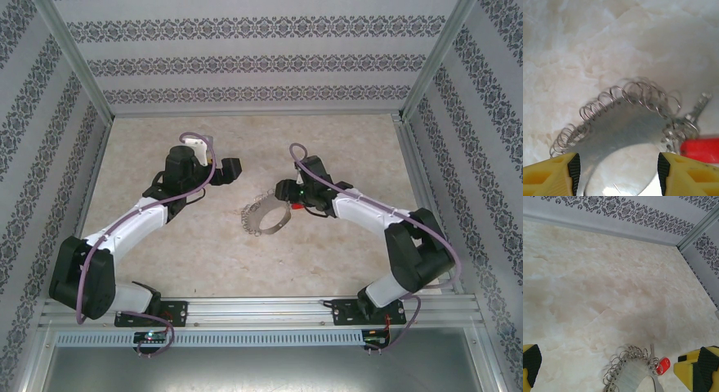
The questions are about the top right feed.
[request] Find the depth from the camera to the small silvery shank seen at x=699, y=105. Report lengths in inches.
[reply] roughly 5.9 inches
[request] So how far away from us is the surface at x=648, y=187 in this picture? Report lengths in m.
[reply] roughly 0.164 meters
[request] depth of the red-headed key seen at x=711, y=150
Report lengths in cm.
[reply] roughly 13.9 centimeters
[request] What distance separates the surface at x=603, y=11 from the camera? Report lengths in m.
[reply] roughly 0.211 meters
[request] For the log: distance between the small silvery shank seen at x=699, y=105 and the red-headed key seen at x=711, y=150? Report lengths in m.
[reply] roughly 0.040 meters
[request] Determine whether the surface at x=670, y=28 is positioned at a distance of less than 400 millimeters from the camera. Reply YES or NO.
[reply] YES
